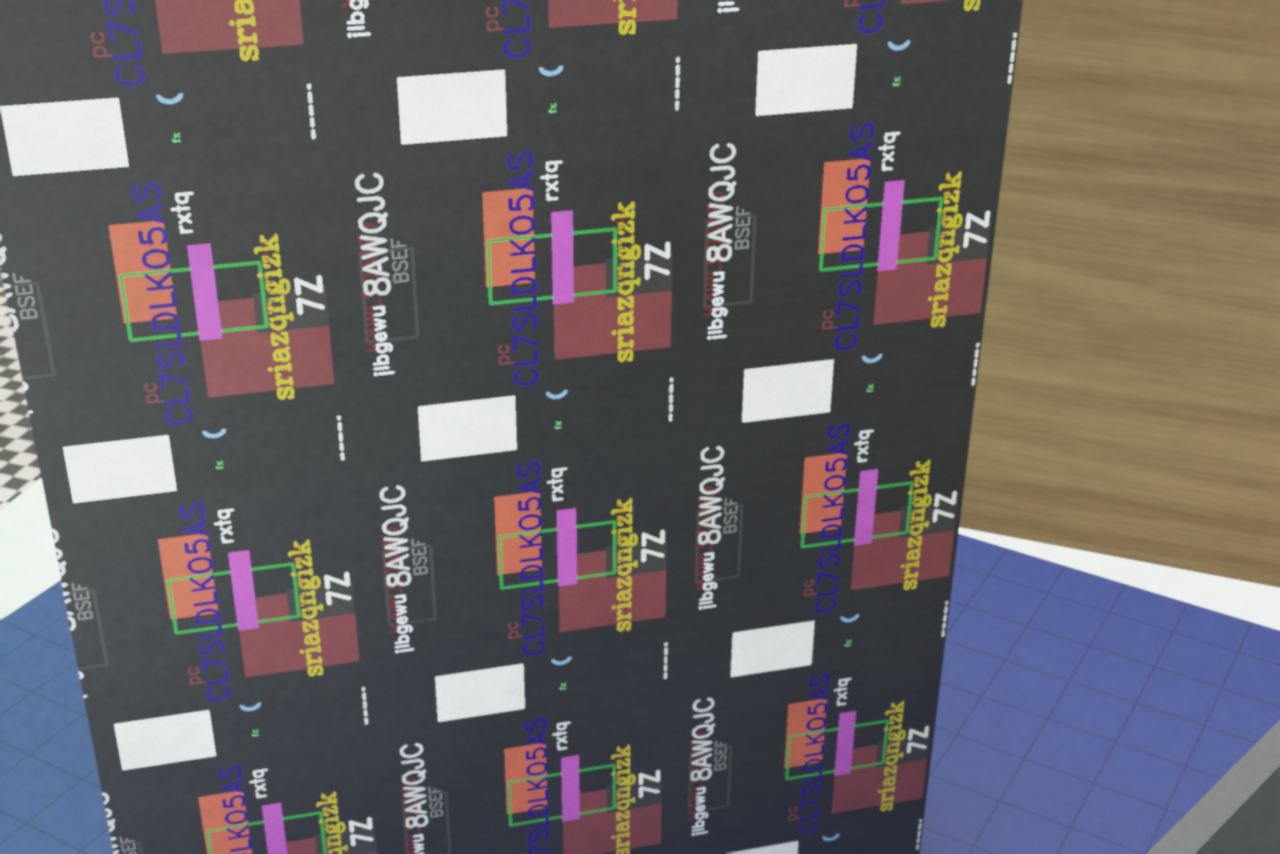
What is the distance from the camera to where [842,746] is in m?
0.434

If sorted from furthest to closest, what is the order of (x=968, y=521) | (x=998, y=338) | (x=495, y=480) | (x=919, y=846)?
(x=968, y=521) > (x=998, y=338) > (x=919, y=846) > (x=495, y=480)

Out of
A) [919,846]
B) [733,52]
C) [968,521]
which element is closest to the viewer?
[733,52]

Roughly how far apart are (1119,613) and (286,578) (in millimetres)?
324

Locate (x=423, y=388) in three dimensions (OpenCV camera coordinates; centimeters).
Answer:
(-4.4, -0.8, 35.5)

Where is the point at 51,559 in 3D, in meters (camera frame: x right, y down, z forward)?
(-0.207, 0.047, 0.612)

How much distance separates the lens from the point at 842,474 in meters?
0.392

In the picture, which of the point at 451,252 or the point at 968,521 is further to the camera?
the point at 968,521

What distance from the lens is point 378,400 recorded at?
1.161 feet

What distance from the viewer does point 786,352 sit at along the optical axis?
1.222 feet

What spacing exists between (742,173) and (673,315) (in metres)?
0.033

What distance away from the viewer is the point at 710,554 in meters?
0.394

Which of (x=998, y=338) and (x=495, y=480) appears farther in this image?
(x=998, y=338)

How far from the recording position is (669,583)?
0.395m

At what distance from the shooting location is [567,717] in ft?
1.337

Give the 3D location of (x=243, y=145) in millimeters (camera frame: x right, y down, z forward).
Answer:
(-73, -52, 321)

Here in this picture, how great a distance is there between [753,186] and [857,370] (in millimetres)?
52

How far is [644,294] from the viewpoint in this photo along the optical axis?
357 millimetres

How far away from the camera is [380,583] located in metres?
0.376

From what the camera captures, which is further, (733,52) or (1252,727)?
(1252,727)

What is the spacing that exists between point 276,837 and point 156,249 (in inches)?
5.90

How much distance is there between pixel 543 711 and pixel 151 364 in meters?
0.126

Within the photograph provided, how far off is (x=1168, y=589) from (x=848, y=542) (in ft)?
0.797
